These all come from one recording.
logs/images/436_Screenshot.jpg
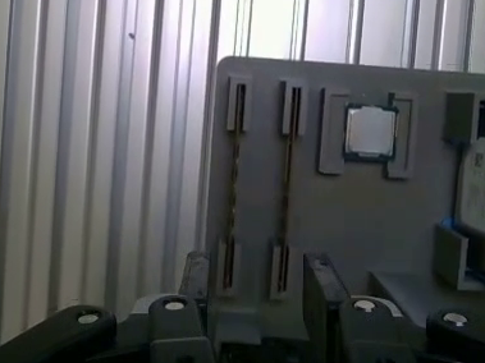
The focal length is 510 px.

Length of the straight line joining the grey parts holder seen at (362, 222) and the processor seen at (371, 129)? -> about 6.7 cm
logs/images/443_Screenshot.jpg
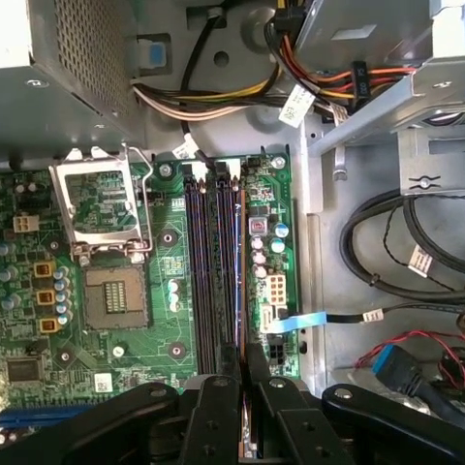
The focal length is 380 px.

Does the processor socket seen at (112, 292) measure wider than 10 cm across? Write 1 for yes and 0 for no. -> 0
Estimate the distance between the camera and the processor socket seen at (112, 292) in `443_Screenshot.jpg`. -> about 25.2 cm
